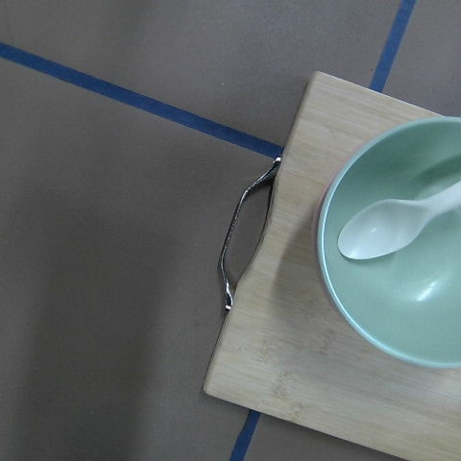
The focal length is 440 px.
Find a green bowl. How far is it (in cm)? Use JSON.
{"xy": [444, 302], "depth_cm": 28.1}
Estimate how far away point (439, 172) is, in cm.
28.3
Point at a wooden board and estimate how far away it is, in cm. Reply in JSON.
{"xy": [290, 360], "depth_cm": 31.4}
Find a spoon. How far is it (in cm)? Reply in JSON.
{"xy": [390, 223], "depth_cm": 27.5}
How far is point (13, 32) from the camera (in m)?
0.311
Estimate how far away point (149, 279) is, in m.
0.318
